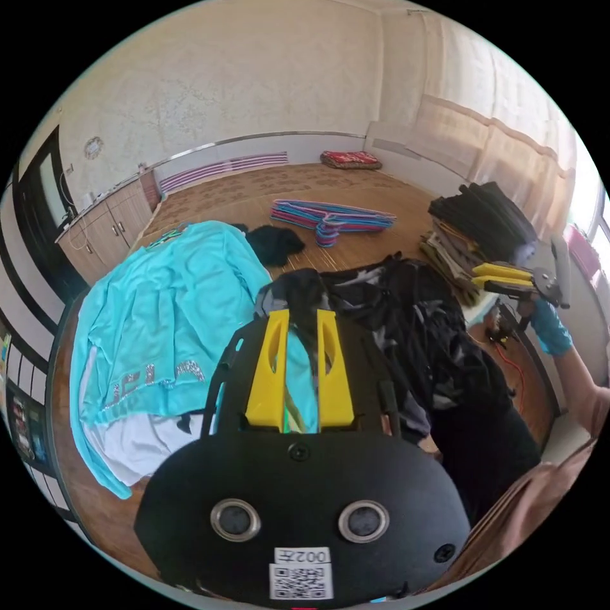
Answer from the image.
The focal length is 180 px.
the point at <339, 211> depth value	26.4 inches
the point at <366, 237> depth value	26.8 inches
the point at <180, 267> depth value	16.5 inches
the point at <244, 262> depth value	16.7 inches
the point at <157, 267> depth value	17.2 inches
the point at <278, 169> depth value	60.6 inches
